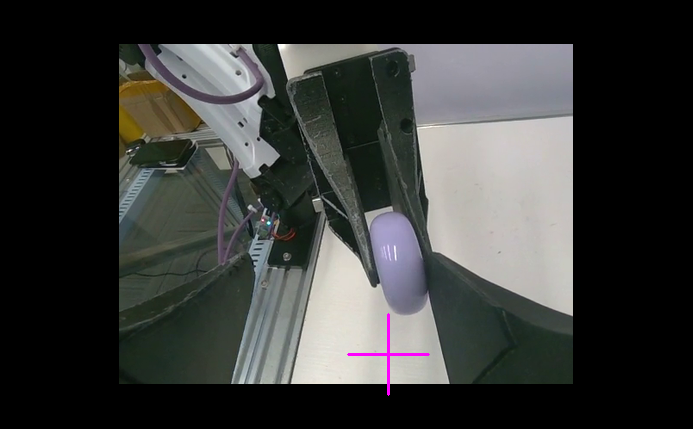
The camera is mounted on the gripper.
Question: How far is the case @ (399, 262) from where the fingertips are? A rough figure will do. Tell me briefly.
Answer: I'd put it at 1 in.

